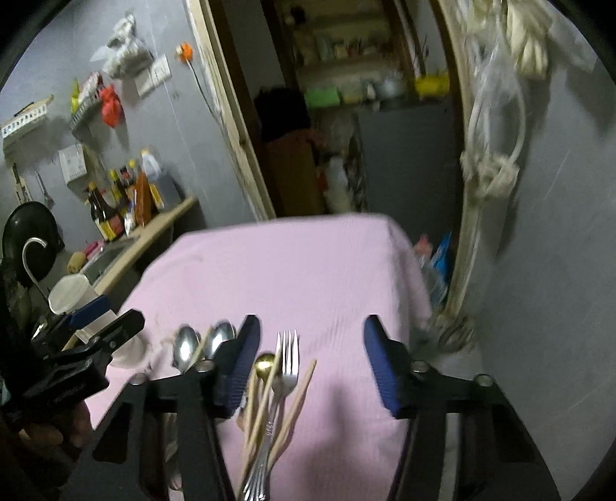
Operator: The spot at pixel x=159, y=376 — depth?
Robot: The distance from the camera to the spot at pixel x=159, y=376 is 8.7 in.
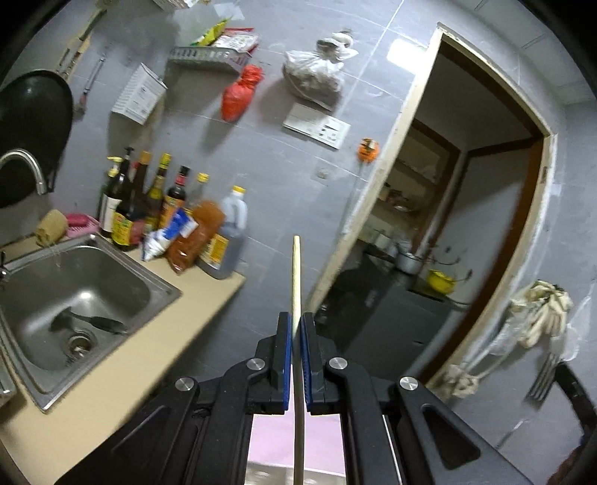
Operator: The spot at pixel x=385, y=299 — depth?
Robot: The distance from the camera to the spot at pixel x=385, y=299 is 41.9 in.
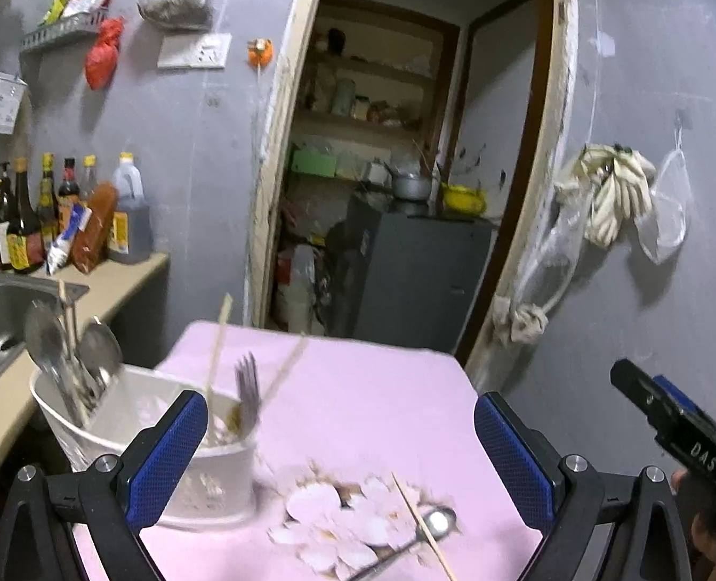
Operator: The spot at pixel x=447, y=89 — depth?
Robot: The distance from the camera to the spot at pixel x=447, y=89 is 66.9 in.
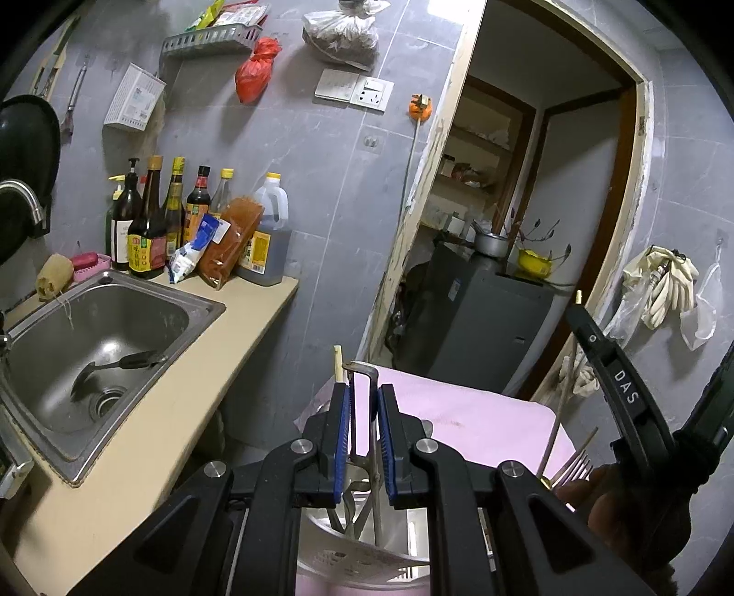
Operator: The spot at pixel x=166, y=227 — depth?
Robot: The distance from the camera to the spot at pixel x=166, y=227 is 19.4 in.
